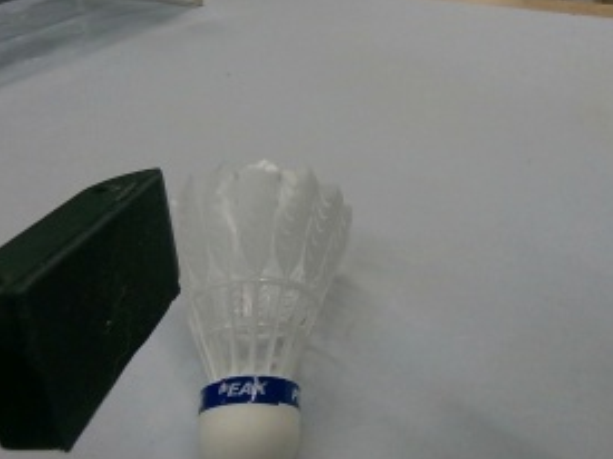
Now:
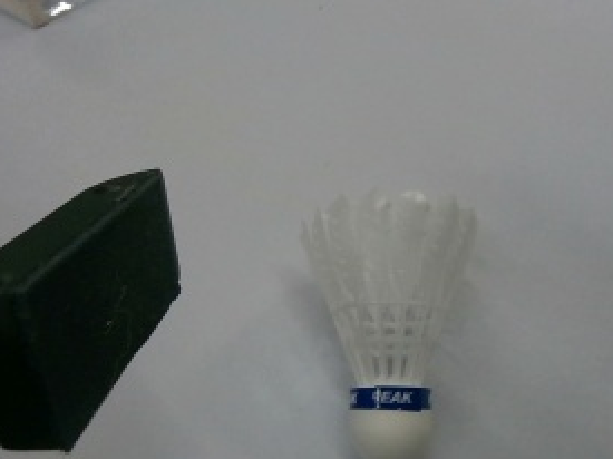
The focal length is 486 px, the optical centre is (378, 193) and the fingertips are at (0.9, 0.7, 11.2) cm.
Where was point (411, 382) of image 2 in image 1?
[267, 372]
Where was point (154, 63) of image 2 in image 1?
[52, 129]
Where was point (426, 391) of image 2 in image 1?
[289, 383]
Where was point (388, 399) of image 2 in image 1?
[237, 391]
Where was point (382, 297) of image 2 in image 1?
[230, 276]
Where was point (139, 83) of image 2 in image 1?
[32, 147]
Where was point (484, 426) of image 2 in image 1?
[369, 430]
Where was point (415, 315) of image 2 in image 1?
[269, 293]
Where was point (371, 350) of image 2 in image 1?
[221, 340]
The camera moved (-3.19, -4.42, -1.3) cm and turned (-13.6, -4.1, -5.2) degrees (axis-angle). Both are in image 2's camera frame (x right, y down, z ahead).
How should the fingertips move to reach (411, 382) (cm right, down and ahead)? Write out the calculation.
In image 1: (267, 372)
Lens distortion: small
With the camera's turn undone = (267, 372) rotated by (13.6, 4.1, 5.2) degrees = (298, 240)
Shift in y = 240 - 382 = -142 px
Pixels from centre = 240 - 193 = 47 px
Depth = (focal length × move down - pixels from centre × move ahead) / shift = (486 × (-4.42) - 47 × (-1.3)) / (-142) = (-2148.12 - (-61.1)) / (-142) = -2087.02 / (-142) = 14.7 cm
Right of the camera = (x - centre x) × depth / focal length = (411 - 378) × 14.7 / 486 = 1.0 cm
Down from the camera = (y - centre y) × depth / focal length = (382 - 193) × 14.7 / 486 = 5.7 cm
From the fingertips = (right, down, depth) - fingertips = (1.0, 5.7, 14.7) - (0.9, 0.7, 11.2) = (0.1, 5.0, 3.5) cm
Is that point where the fingertips would close? no
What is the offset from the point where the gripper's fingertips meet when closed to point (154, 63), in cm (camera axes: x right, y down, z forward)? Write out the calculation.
In image 1: (52, 129)
Lens distortion: small
With the camera's turn undone = (52, 129) rotated by (13.6, 4.1, 5.2) degrees = (93, -18)
Shift in y = -18 - 63 = -81 px
Pixels from centre = -18 - 193 = -211 px
Depth = (focal length × move down - pixels from centre × move ahead) / shift = (486 × (-4.42) - (-211) × (-1.3)) / (-81) = (-2148.12 - 274.3) / (-81) = -2422.42 / (-81) = 29.9 cm
Right of the camera = (x - centre x) × depth / focal length = (154 - 378) × 29.9 / 486 = -13.8 cm
Down from the camera = (y - centre y) × depth / focal length = (63 - 193) × 29.9 / 486 = -8.0 cm
From the fingertips = (right, down, depth) - fingertips = (-13.8, -8.0, 29.9) - (0.9, 0.7, 11.2) = (-14.7, -8.7, 18.7) cm
Is that point where the fingertips would close? no
